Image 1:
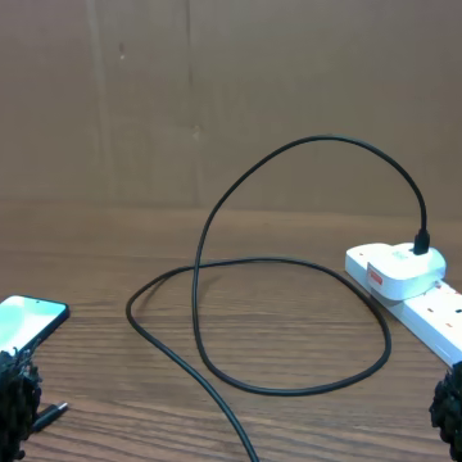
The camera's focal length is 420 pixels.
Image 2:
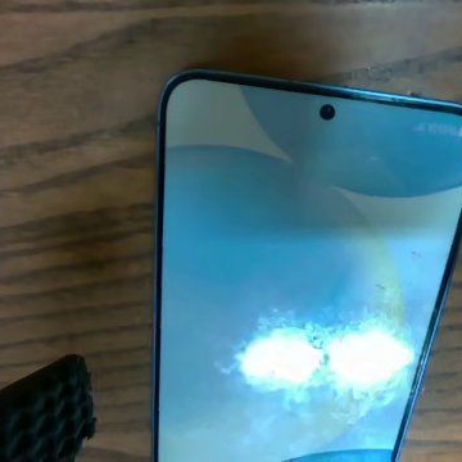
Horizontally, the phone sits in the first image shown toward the left.
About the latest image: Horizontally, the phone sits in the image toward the right.
